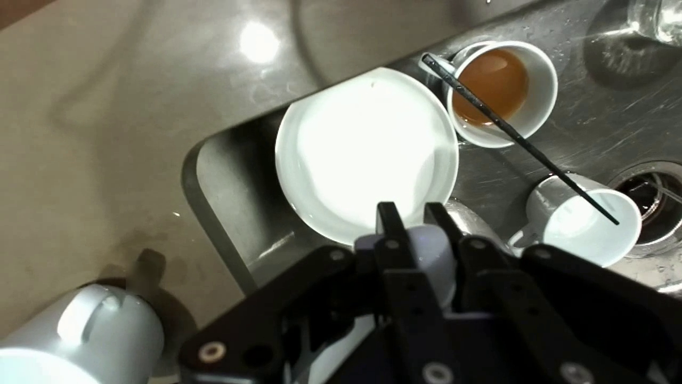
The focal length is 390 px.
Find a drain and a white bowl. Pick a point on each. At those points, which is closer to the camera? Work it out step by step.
Drain: pixel (663, 223), depth ≈ 43.8 cm
White bowl: pixel (367, 148), depth ≈ 38.6 cm
Comparison: 38.6 < 43.8
Closer: white bowl
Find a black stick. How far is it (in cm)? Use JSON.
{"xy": [525, 143], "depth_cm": 33.1}
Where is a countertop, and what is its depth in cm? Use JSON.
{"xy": [133, 133], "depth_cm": 23.0}
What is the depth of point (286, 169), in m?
0.355
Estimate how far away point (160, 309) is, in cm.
28.0
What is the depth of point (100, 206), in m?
0.250
